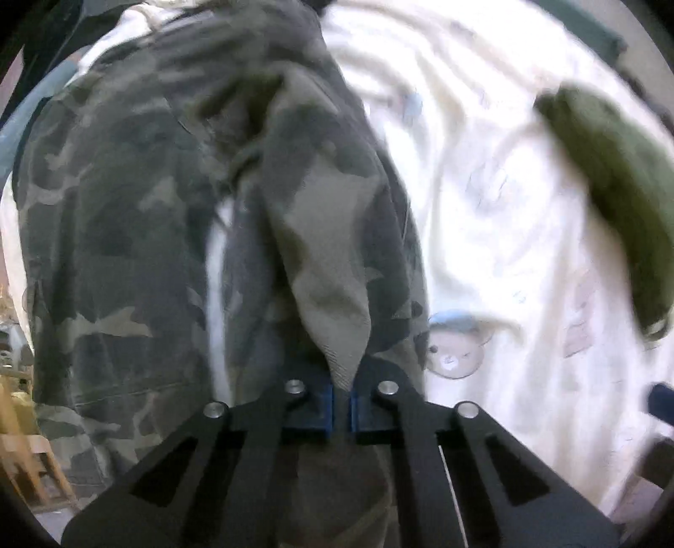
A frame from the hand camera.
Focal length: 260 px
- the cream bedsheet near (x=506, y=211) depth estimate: 15.9 centimetres
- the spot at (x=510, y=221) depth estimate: 15.6 centimetres
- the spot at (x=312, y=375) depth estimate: 8.3 centimetres
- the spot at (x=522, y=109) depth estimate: 17.7 centimetres
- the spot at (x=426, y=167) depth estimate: 17.4 centimetres
